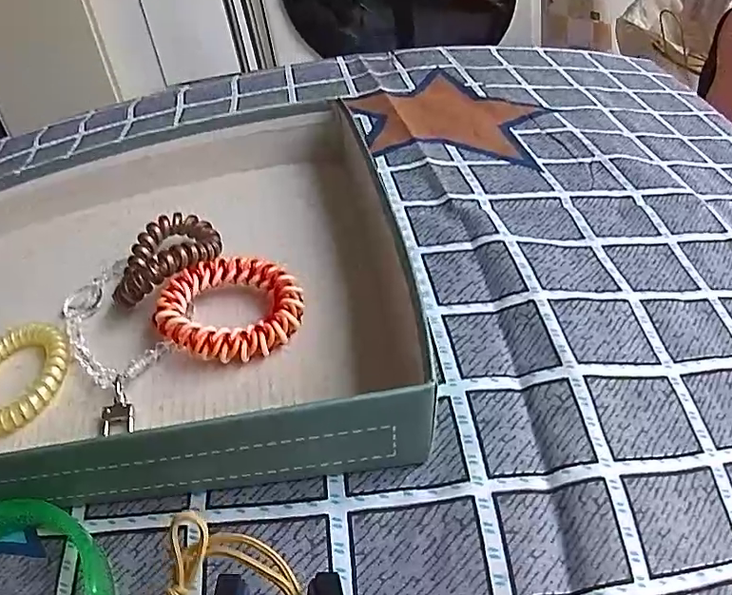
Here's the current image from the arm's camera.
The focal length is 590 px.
[request] Find the depth of the point at (436, 79). [centimeters] No need to be exact. Leave out the unit.
[reply] 42
[request] Checking: how far is the point at (347, 342) from my camera right now, in centimeters? No need to be exact. Leave out the unit.
[reply] 21
[request] Give me the depth of the point at (36, 393). [centimeters] No need to be exact. Leave out the unit.
[reply] 19
